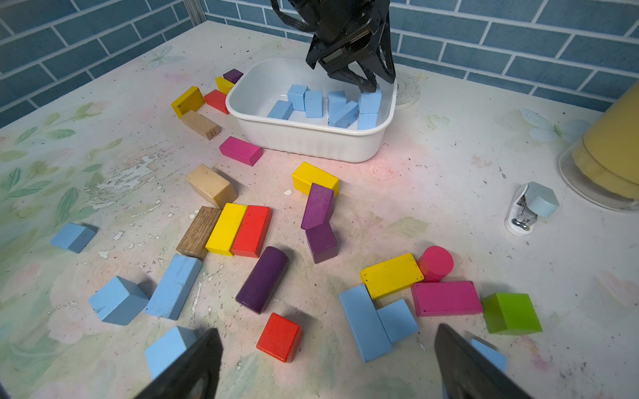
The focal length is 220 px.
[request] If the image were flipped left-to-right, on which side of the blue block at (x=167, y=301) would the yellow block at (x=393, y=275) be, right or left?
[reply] Left
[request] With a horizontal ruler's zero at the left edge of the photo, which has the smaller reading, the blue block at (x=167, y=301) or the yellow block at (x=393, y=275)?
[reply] The blue block
